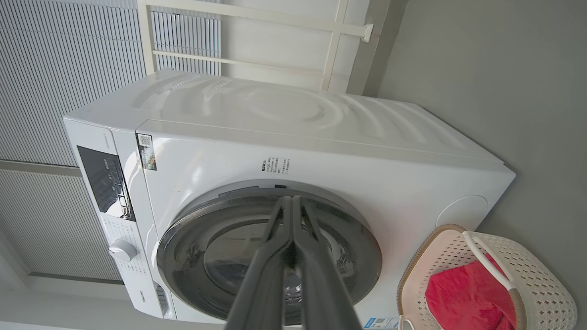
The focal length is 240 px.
How far is point [82, 220] from me, looking through this camera? A rough figure will do.
Answer:
1463mm
What is the distance between point [370, 207] and point [118, 243], measured point to point? A rough figure will do.
Answer:
566mm
Can you tell how far point [86, 212] is from the camera? A rough figure will do.
Answer:
1434mm
